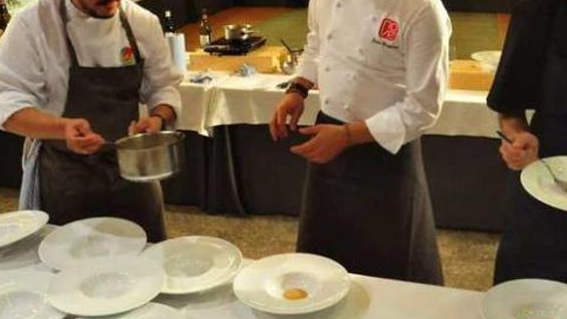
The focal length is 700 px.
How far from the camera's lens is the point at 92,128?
1908 millimetres

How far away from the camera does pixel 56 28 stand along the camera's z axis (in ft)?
5.92

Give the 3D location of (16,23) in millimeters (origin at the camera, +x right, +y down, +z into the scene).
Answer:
(-684, -348, 1790)

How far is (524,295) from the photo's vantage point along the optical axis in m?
1.37

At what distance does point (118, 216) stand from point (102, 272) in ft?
1.68

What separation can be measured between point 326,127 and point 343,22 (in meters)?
0.33

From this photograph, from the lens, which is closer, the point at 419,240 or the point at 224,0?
the point at 419,240

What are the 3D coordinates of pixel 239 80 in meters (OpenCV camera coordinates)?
(-0.22, -0.40, 3.55)

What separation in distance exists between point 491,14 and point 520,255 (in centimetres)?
802

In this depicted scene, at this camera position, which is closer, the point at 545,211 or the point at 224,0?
the point at 545,211

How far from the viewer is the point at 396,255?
1.96 metres

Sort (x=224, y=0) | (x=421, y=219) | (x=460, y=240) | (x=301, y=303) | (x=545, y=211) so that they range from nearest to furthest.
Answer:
(x=301, y=303) < (x=545, y=211) < (x=421, y=219) < (x=460, y=240) < (x=224, y=0)

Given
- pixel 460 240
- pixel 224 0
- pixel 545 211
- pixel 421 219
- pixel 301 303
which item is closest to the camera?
pixel 301 303

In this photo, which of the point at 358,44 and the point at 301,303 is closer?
the point at 301,303

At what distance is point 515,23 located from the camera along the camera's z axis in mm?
1658

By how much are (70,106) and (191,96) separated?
160 centimetres

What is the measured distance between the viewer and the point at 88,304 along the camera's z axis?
4.44 ft

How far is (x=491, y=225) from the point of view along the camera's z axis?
339cm

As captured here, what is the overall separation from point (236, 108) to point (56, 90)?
1.63 meters

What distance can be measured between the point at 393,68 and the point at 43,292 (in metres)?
1.00

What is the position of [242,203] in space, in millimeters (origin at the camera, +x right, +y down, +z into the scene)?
(-211, 228, 3646)

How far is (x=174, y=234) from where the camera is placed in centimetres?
342

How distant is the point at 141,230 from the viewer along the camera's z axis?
167 centimetres
